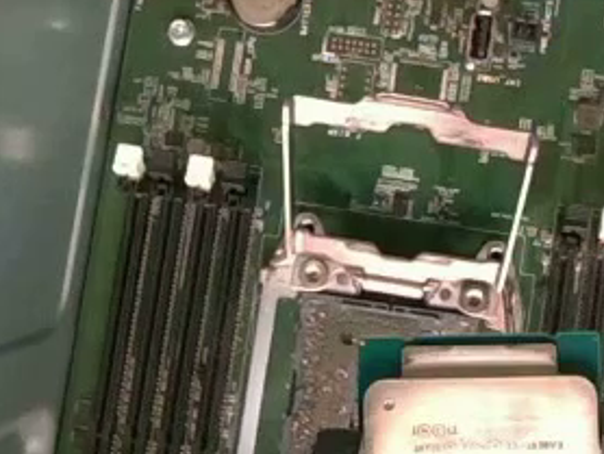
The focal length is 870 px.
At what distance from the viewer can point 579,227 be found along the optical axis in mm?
234

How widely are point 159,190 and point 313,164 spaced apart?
44mm

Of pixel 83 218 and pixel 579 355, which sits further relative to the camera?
pixel 83 218

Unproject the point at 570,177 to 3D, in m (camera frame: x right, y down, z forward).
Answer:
(0.078, -0.014, 0.243)

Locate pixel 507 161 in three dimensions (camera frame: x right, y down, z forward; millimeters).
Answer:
(59, -19, 245)

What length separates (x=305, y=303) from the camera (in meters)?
0.25

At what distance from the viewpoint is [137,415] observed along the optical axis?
0.27 m

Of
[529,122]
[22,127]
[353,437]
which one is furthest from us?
[529,122]

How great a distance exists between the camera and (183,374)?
0.26m

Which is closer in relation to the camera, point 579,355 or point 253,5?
point 579,355

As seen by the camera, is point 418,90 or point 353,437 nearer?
point 353,437

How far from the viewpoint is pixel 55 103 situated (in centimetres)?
23.6

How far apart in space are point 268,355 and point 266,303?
0.59 inches

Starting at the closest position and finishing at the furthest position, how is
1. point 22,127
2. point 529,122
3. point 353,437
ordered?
point 353,437
point 22,127
point 529,122

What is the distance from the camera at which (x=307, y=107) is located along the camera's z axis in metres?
0.25

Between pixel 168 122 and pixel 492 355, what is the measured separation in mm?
135

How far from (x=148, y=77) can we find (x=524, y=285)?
0.415 feet

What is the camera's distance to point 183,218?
260 millimetres

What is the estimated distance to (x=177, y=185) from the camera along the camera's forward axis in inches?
9.95

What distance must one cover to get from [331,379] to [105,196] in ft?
0.28

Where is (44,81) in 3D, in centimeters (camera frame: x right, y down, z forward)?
(-6.5, -3.8, 22.9)

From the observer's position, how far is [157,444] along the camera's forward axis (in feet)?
0.86

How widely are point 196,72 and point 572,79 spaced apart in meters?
0.11
